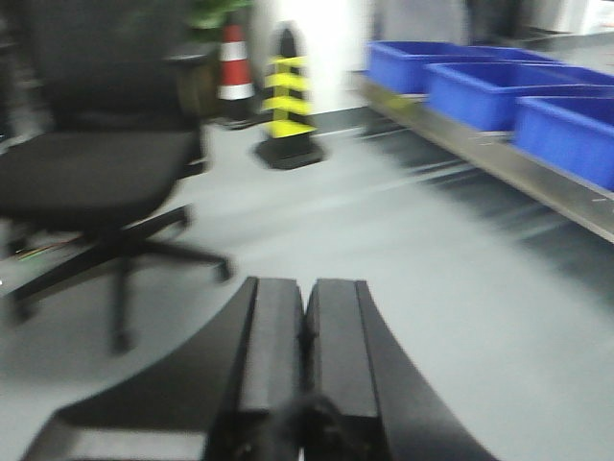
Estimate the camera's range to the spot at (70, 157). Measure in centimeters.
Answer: About 134.8 centimeters from the camera.
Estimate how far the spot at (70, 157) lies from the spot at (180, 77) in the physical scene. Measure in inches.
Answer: It's about 15.8 inches.
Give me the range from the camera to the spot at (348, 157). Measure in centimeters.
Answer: It's roughly 239.7 centimeters from the lens.
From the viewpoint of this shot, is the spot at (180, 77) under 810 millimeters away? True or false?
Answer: False
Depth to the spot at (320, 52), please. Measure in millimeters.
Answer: It's roughly 2584 millimeters from the lens.
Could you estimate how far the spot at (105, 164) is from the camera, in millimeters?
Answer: Around 1287 millimeters.
